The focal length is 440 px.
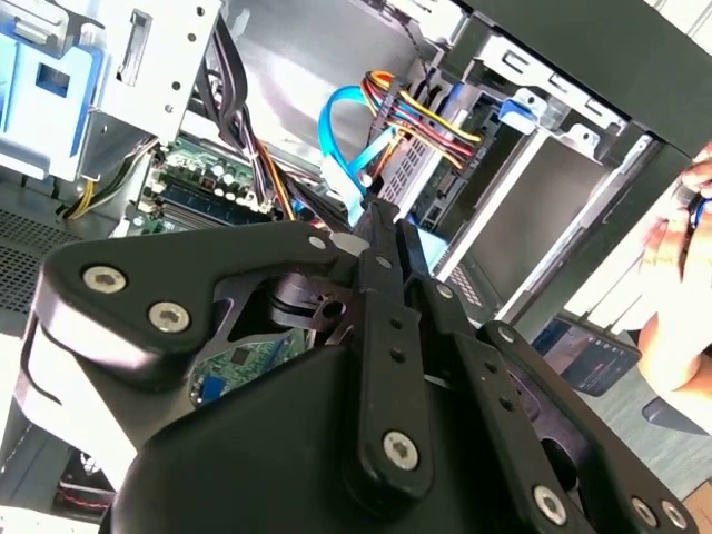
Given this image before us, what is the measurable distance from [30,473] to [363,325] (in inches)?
14.23

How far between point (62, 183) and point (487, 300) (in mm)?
337

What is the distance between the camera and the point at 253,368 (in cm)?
45.3

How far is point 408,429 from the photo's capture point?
0.07 metres

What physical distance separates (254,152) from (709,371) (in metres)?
0.61

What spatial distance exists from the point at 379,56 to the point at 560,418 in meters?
0.30

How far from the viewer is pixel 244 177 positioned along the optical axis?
349mm

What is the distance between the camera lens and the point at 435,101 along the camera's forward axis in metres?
0.25

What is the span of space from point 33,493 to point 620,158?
0.43 meters

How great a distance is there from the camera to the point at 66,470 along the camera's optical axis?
309 mm

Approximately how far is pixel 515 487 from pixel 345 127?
0.32 metres

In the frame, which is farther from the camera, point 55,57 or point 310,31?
point 310,31

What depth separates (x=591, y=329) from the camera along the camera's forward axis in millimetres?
483

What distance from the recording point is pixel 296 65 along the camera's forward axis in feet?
1.07

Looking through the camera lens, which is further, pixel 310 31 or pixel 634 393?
pixel 634 393

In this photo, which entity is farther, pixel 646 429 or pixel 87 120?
pixel 646 429

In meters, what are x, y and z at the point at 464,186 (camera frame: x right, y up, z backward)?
(0.056, 0.040, -0.225)

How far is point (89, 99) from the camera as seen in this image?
17.5cm

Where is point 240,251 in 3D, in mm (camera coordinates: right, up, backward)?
(-24, 3, -94)

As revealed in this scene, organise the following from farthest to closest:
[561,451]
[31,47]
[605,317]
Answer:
[605,317], [31,47], [561,451]

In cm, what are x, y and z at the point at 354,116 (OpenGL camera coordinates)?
(0.0, 11.8, -35.0)

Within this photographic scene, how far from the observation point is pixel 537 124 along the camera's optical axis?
208 mm

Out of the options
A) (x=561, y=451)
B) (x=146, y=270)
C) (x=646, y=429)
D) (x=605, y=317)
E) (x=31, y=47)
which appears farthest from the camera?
(x=646, y=429)
